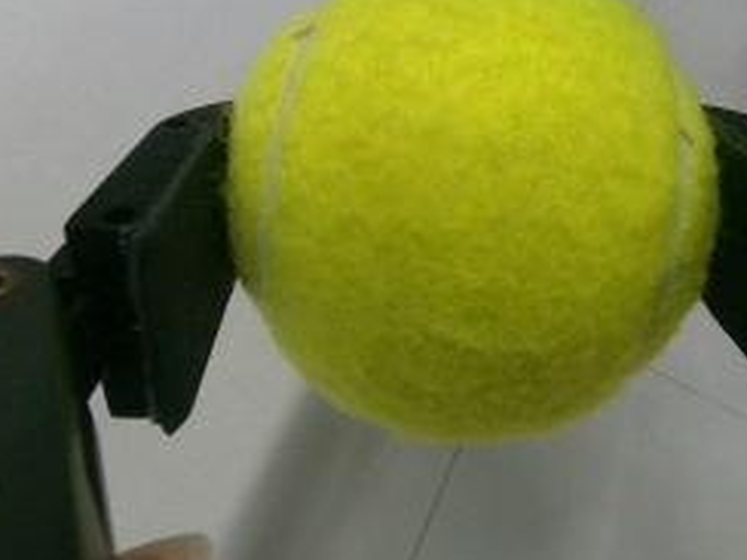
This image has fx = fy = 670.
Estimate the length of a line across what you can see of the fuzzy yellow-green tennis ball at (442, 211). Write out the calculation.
True size ≈ 5.1 cm
Edge pixels: (268, 319), (674, 68)
Size in pixels = √((674 - 268)² + (319 - 68)²) = 477 px
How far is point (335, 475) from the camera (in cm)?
14.2
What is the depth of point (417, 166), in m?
0.059
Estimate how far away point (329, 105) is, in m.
0.062
